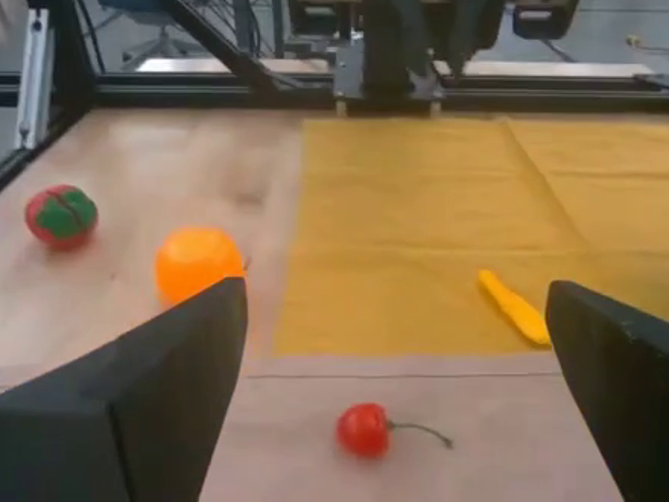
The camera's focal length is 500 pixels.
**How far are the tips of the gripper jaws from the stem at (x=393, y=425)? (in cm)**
15.7

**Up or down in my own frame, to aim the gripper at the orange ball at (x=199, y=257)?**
down

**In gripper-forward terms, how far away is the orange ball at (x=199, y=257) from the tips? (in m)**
0.168

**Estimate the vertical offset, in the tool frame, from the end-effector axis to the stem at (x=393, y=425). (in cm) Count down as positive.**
12.3

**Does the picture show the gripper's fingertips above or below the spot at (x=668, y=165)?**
below

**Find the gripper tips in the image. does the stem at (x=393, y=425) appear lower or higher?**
lower

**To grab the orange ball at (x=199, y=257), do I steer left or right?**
left

